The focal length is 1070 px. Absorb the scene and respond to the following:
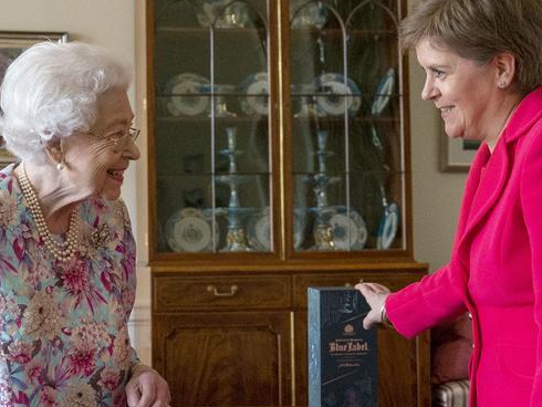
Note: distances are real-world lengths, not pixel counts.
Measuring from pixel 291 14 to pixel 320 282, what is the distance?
3.90 ft

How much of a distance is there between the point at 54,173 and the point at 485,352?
0.73m

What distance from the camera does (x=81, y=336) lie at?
5.41ft

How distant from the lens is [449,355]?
475 cm

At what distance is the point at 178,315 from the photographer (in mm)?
4528

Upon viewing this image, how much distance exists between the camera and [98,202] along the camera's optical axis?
181 centimetres

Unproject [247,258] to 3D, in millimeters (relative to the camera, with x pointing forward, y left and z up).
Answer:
(4665, 103, -238)

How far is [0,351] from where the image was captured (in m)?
1.57

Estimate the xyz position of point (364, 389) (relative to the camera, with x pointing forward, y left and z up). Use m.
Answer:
(2.19, -0.19, -0.38)

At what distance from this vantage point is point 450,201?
5.25 m

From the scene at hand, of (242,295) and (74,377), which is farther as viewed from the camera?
(242,295)

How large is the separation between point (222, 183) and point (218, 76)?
1.54 feet

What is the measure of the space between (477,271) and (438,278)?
1.09 ft

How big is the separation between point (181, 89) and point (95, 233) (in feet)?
9.85

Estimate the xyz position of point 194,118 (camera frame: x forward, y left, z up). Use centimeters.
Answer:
(474, 34, 37)

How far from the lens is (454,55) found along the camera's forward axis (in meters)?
1.70

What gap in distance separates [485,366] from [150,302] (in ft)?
9.84

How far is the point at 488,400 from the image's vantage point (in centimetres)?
163

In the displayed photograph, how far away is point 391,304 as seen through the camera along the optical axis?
205 centimetres

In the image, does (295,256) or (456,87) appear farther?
(295,256)

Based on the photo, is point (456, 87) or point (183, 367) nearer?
point (456, 87)
